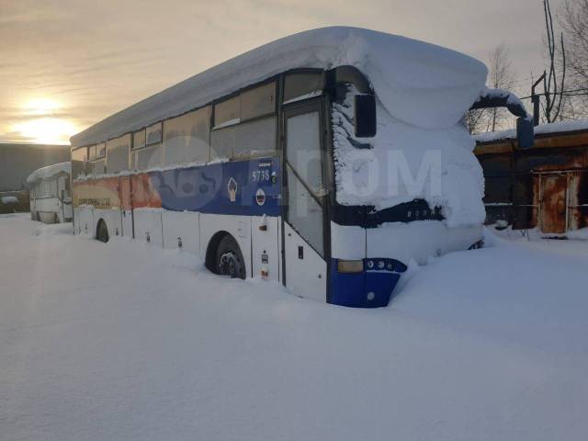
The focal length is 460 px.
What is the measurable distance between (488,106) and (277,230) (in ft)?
9.89

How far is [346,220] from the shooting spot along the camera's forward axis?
14.3ft

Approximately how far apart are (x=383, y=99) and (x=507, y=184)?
258 inches

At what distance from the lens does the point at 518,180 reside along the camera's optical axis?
9.75 meters

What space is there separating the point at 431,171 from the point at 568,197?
5.87 meters

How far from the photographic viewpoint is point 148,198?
8.88 meters

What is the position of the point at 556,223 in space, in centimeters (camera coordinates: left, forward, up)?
(-534, 941, -7)

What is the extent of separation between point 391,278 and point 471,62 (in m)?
2.65

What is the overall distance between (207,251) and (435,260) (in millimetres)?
3371

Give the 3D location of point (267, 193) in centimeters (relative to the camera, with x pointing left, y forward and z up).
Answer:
(30, 534, 31)

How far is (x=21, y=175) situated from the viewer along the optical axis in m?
48.0

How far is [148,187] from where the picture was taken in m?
8.83

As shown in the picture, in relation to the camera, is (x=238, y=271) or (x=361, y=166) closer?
(x=361, y=166)

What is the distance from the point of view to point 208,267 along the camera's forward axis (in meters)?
6.81

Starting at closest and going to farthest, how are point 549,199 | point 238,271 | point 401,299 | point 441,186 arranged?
point 401,299, point 441,186, point 238,271, point 549,199

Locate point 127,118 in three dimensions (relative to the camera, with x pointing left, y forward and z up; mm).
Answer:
(3465, 9594, 2128)

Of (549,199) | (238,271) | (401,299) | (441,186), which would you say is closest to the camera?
(401,299)

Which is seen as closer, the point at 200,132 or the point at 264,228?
the point at 264,228

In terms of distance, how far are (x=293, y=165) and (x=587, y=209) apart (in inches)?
278

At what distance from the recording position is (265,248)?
214 inches

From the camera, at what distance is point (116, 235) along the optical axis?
10.7 metres

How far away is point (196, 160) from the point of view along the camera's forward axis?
275 inches

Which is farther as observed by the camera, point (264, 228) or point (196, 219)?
point (196, 219)
